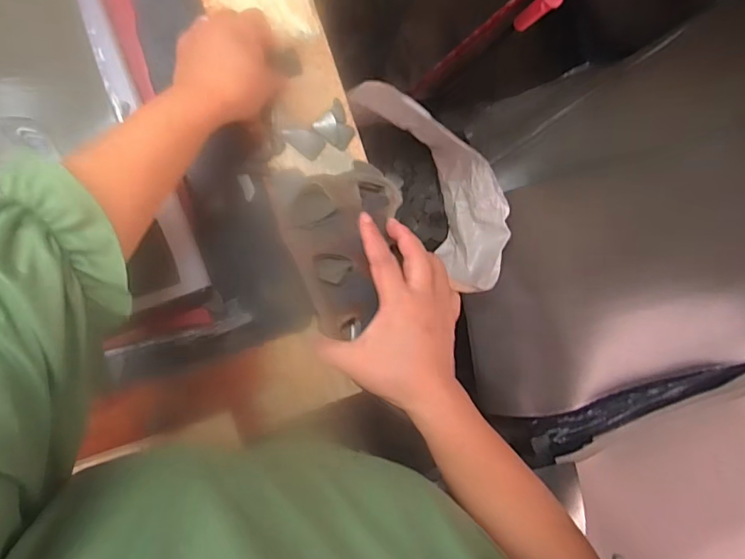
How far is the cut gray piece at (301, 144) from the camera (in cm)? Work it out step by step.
Edges: (284, 130), (319, 156)
Real span ≈ 4.1 cm
Span in the image = √((319 − 284)² + (156 − 130)²) = 44 px
Focal length ≈ 460 px
Depth = focal length × real span ÷ span in the image = 460 × 4.1 ÷ 44 = 42.9 cm
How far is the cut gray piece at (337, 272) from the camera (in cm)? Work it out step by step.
Edges: (316, 268), (353, 268)
Real span ≈ 3.1 cm
Span in the image = 353 − 316 = 37 px
Depth = focal length × real span ÷ span in the image = 460 × 3.1 ÷ 37 = 38.5 cm
